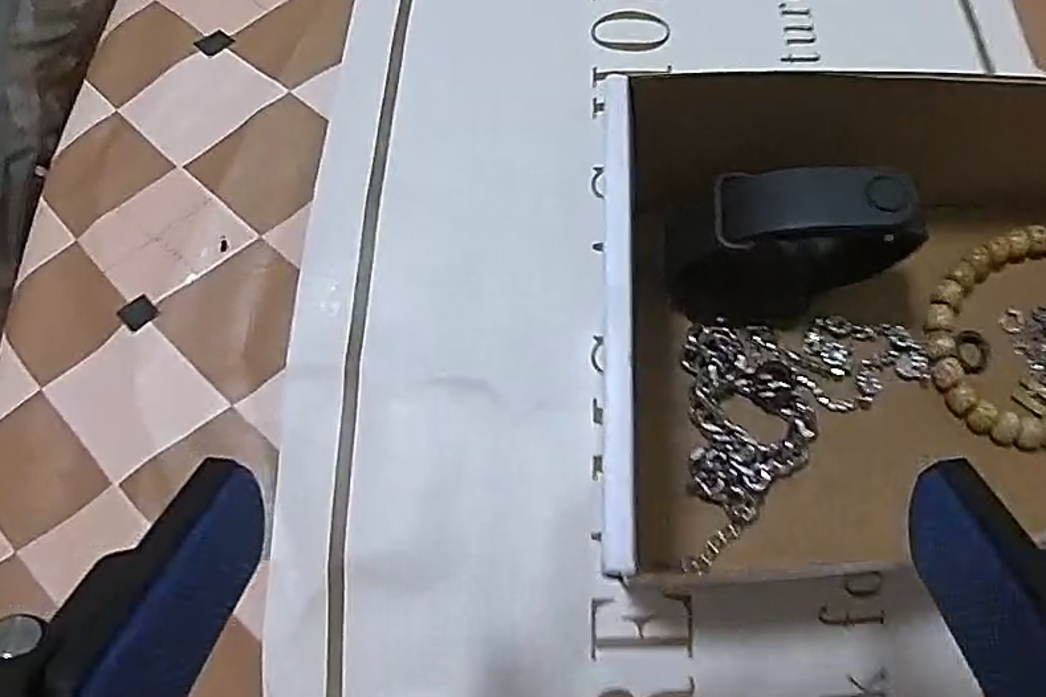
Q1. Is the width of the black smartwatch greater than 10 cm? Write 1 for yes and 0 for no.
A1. 0

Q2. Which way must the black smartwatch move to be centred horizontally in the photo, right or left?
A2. left

